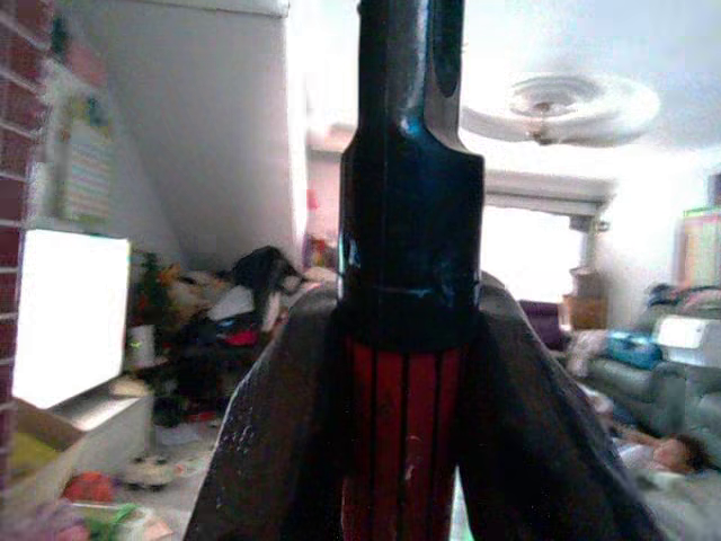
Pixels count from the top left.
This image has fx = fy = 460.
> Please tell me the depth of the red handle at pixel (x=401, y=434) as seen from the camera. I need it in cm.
7.1cm
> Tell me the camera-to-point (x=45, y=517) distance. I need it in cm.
79.8cm
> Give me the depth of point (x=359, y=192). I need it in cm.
6.5cm
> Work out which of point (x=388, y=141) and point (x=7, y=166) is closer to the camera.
point (x=388, y=141)
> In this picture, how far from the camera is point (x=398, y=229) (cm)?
6.3cm
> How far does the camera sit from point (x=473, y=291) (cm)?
6.8cm
